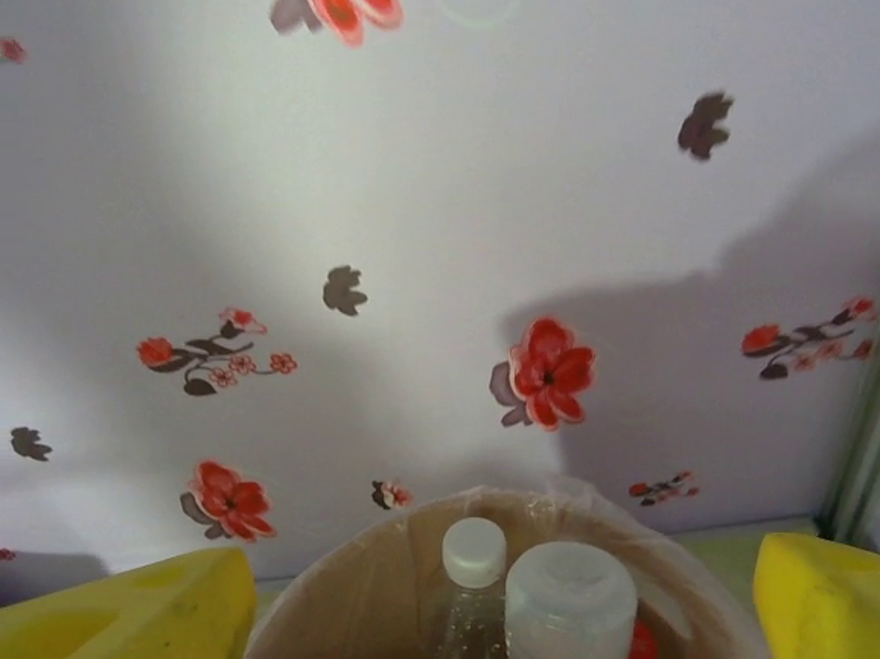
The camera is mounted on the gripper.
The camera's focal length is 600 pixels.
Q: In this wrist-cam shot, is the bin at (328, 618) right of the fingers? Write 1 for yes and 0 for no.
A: 0
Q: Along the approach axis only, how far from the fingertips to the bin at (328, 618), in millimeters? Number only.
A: 145
